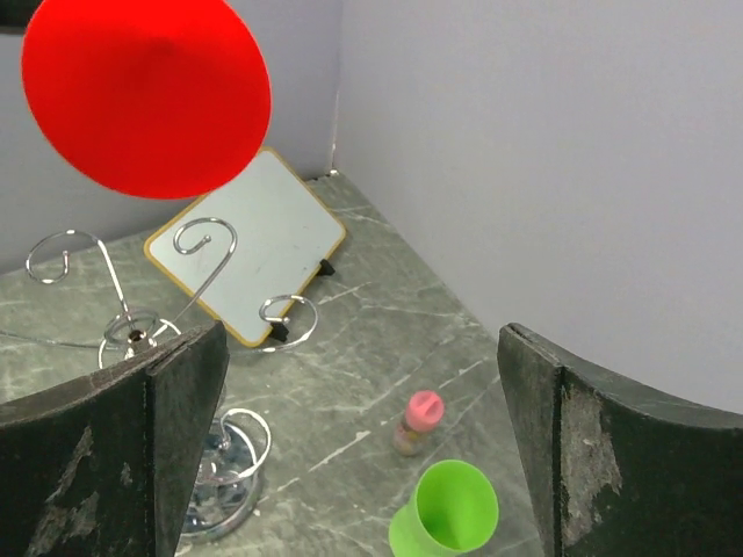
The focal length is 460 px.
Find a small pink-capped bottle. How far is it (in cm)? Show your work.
Pixel: (424, 412)
Edge pixels: (404, 414), (431, 431)
Apparent size = √((431 - 404)² + (431 - 414)²) = 32 px
Actual size ≈ 3.8 cm
Depth = focal length · actual size / apparent size = 460 · 3.8 / 32 = 54.6 cm
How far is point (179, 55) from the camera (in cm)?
15.7
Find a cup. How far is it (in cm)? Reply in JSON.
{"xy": [447, 519], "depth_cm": 51.0}
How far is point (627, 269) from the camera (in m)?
0.53
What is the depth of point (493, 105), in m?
0.60
